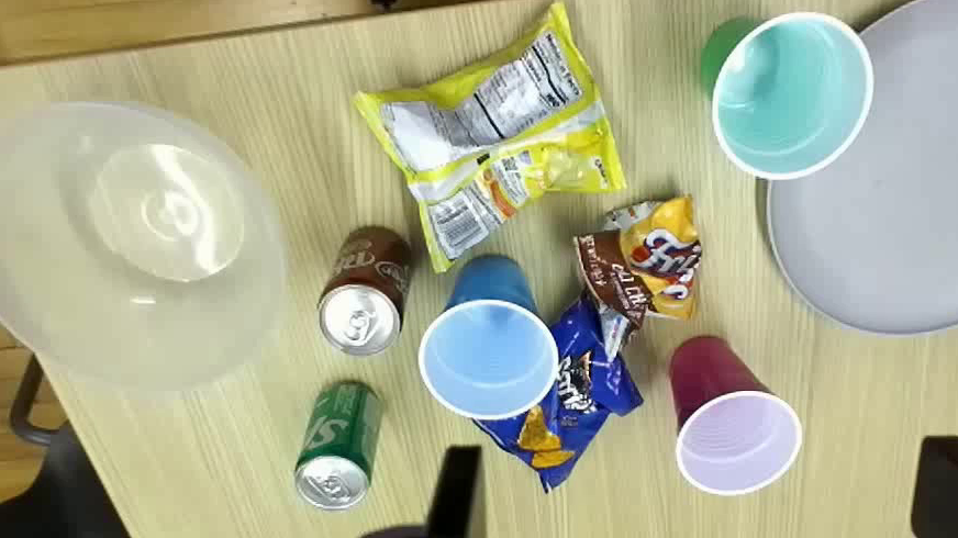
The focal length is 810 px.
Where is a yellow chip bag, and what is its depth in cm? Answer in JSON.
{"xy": [496, 136], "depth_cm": 54.2}
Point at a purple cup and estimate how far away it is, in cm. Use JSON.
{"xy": [741, 427], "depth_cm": 65.8}
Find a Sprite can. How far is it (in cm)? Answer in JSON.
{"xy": [345, 419], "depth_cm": 63.3}
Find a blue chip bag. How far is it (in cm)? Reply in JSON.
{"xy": [545, 436], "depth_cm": 65.3}
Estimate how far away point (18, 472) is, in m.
1.695
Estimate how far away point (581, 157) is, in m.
0.558
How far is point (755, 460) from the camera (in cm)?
63.9
